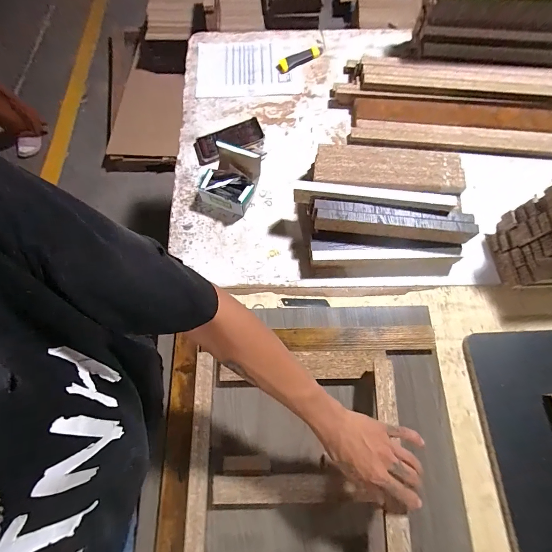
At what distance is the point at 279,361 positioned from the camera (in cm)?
39.6

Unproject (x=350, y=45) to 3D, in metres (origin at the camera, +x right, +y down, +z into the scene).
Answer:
(0.211, -0.657, 0.889)

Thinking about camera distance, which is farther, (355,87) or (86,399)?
(355,87)

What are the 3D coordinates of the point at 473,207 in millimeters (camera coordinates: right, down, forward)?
(464, -161, 731)

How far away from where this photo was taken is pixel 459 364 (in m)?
0.615

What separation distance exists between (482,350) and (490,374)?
0.152ft

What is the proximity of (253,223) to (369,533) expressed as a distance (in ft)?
2.039

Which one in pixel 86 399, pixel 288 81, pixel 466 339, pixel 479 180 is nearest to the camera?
pixel 86 399

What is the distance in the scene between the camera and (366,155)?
0.684 metres

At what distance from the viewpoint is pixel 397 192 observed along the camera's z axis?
0.613 metres

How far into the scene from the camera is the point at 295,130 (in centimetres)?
81.1

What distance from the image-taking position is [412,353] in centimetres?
59.7

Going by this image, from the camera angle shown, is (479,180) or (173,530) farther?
(479,180)

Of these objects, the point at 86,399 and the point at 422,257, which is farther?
the point at 422,257

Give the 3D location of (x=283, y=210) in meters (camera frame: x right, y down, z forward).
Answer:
(0.017, -0.154, 0.733)

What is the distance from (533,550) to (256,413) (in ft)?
1.741

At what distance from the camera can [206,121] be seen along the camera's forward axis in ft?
2.686

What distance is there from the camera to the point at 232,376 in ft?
1.899

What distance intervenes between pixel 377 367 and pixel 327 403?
0.534ft

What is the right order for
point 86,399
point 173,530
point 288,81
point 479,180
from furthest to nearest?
point 288,81, point 479,180, point 173,530, point 86,399

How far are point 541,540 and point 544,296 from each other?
0.441 m

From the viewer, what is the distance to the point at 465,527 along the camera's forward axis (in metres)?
0.529

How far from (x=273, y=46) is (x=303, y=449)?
1.034 meters
